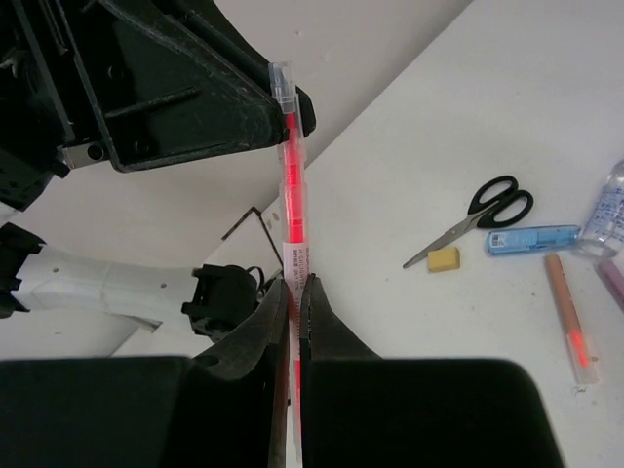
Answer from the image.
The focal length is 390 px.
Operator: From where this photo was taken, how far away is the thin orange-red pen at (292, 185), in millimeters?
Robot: The camera is 129mm from the thin orange-red pen at (292, 185).
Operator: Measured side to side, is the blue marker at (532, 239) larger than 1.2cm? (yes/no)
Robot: Yes
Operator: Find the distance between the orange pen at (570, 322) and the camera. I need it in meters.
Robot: Close to 0.313m.
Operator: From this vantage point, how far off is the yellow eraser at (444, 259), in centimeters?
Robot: I'd say 41.7cm.
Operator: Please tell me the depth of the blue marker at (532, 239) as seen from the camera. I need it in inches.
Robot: Roughly 14.4in.
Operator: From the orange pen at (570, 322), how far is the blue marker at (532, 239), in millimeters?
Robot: Estimated: 85mm.
